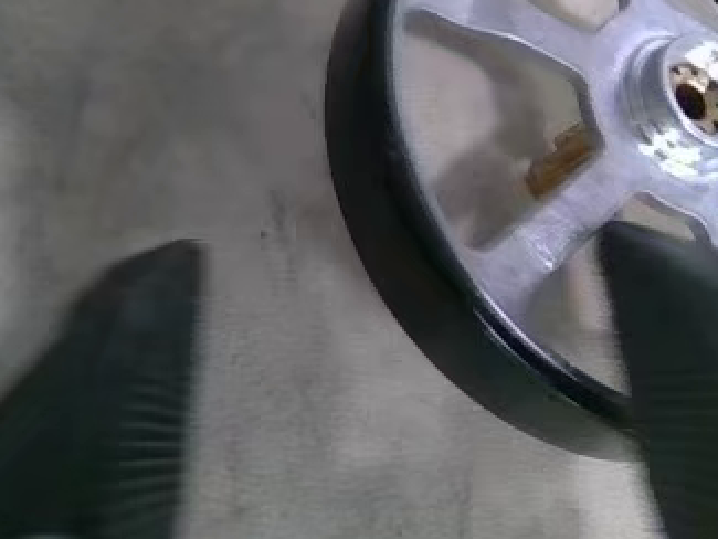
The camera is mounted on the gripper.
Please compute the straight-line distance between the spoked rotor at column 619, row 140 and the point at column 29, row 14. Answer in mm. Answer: About 83 mm.
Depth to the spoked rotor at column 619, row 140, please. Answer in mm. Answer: I'd estimate 121 mm.
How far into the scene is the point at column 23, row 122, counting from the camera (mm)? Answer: Somewhere near 109 mm.
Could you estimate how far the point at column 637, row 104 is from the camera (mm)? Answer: About 123 mm.
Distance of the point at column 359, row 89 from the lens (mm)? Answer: About 110 mm from the camera.
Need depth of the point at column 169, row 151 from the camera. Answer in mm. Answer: About 116 mm from the camera.
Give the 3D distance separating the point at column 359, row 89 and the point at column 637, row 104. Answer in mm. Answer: Just about 41 mm.
